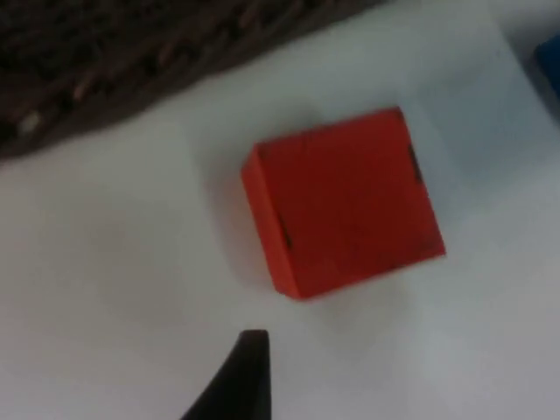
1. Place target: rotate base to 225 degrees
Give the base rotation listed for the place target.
The base rotation listed for the place target is 225 degrees.
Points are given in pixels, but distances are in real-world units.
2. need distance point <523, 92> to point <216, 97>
approximately 131 millimetres
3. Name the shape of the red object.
A cube-like block
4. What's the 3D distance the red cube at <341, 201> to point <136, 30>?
approximately 98 millimetres
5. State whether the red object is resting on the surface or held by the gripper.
It is resting on the surface and is not being held.
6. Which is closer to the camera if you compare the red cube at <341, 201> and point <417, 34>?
the red cube at <341, 201>
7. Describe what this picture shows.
A red block sits on a pale surface, with a dark brown woven object at the upper left, a bit of something blue at the right edge and a dark shape at the bottom.
